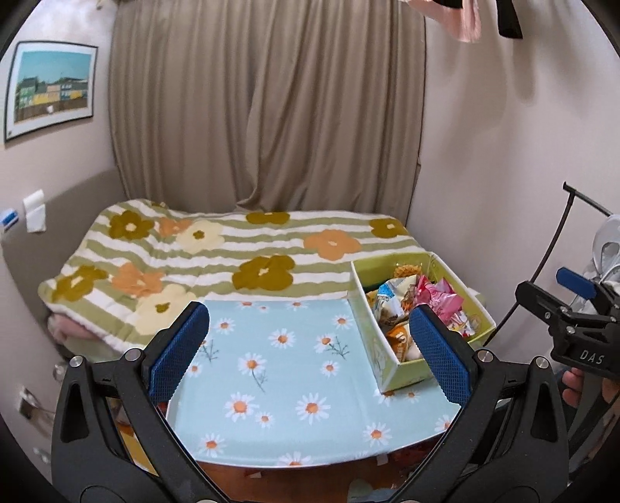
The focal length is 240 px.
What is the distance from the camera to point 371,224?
57.37 inches

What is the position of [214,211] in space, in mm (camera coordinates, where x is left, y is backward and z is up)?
(699, -1644, 191)

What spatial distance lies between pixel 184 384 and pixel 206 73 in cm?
158.9

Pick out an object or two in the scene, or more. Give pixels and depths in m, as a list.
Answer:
- light blue daisy cloth (279, 372): 0.429 m
- green cardboard box (407, 377): 0.355 m
- green-striped flower blanket (217, 255): 1.095 m

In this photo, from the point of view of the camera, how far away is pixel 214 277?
3.087 ft

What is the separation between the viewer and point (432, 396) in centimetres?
36.2

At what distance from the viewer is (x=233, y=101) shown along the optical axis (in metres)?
1.29

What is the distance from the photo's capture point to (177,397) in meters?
0.33

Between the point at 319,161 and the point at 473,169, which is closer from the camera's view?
the point at 473,169

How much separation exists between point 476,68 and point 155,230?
1.99 meters

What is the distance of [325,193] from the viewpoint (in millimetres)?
1663

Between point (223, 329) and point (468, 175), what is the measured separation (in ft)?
4.18

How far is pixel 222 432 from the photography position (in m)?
0.29

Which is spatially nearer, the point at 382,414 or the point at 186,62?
the point at 382,414

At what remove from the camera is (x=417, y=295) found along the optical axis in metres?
0.46

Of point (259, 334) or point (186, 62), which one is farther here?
point (186, 62)

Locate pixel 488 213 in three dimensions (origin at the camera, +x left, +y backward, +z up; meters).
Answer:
(-0.843, -0.898, 0.114)

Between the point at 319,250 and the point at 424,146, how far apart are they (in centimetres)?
100.8
